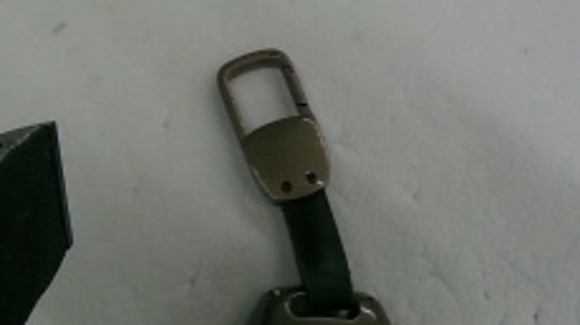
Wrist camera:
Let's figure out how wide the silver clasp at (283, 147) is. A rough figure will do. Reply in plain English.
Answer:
Around 0.02 metres, I'd say.
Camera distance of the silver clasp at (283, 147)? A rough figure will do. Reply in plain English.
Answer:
I'd estimate 0.14 metres.
